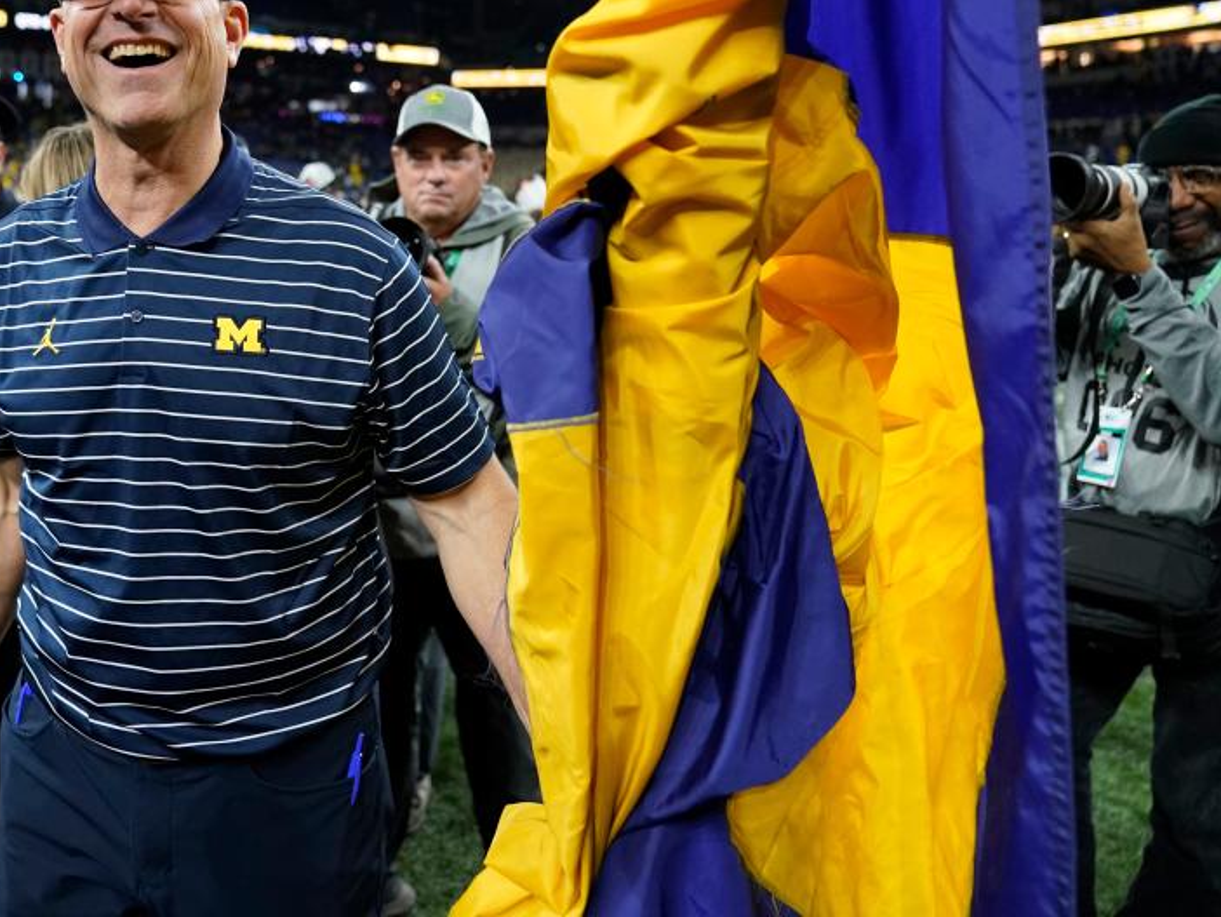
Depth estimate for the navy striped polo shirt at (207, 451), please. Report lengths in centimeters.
165 centimeters
